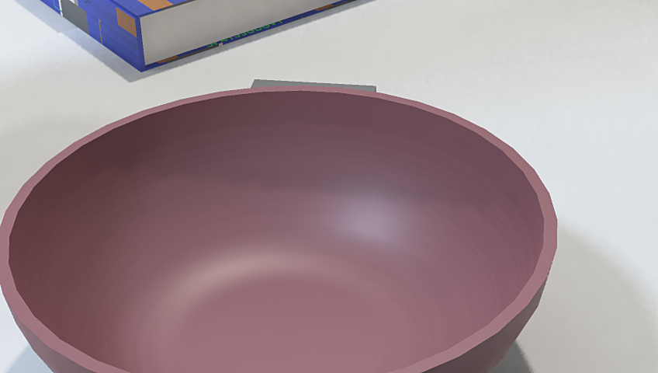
Relative to the camera, point (396, 47) sits at a depth of 0.465 m.
Relative to the camera, point (284, 90) sits at a depth of 0.351 m.
Relative to the camera, point (99, 147) sits at a depth of 0.334 m.
Relative to the camera, point (265, 47) sits at a depth of 0.467 m.
Relative to the camera, point (640, 130) sits at a depth of 0.409 m.
Relative to the camera, point (76, 193) sits at a depth of 0.328 m.
